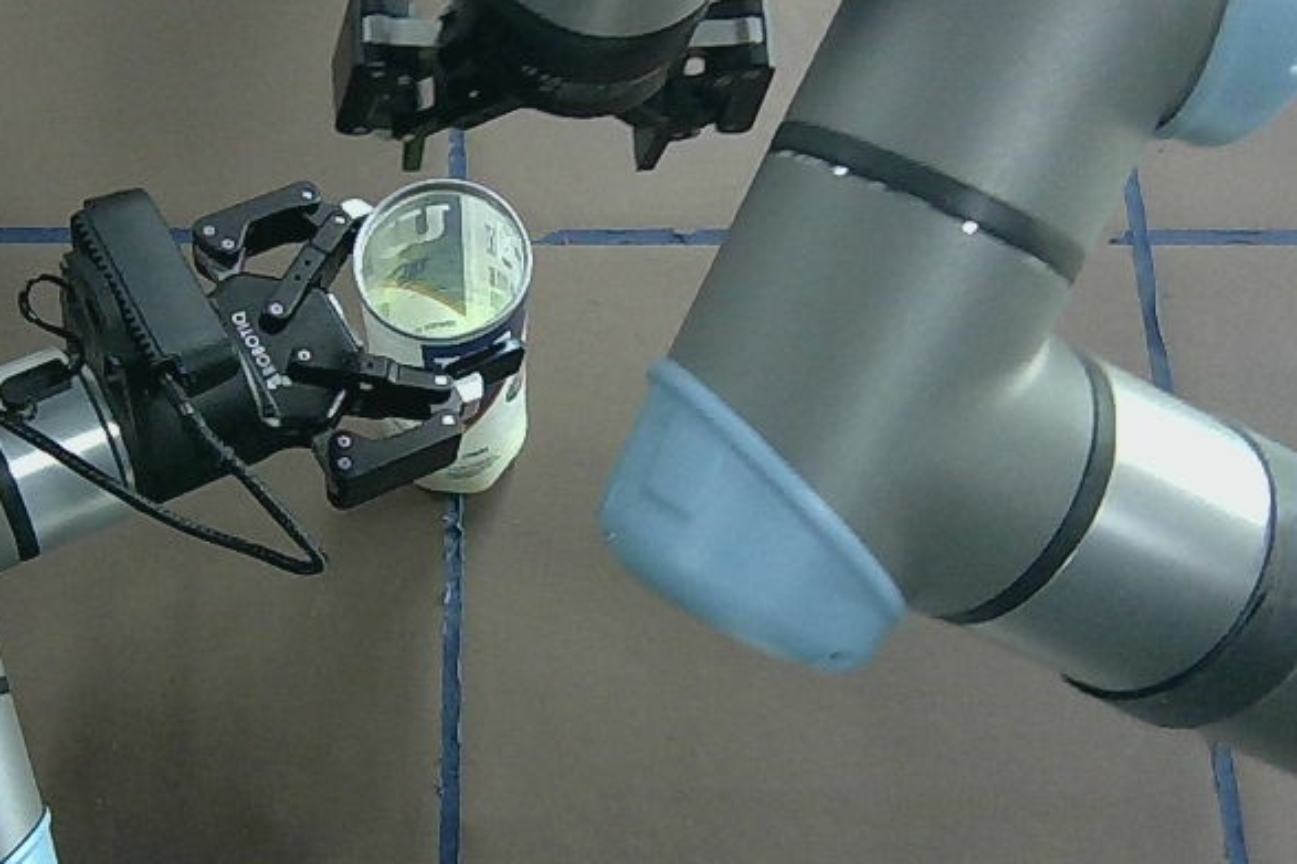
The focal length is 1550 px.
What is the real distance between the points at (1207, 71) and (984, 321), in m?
0.074
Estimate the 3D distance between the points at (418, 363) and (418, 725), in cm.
23.2
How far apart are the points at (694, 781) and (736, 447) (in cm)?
49.2
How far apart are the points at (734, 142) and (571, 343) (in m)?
0.167
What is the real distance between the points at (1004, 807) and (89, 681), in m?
0.475
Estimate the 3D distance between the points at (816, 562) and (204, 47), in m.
0.705
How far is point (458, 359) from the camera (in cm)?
65.6
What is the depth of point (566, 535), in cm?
83.4
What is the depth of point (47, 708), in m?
0.799
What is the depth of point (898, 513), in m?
0.335
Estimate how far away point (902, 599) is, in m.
0.348
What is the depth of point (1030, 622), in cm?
36.1
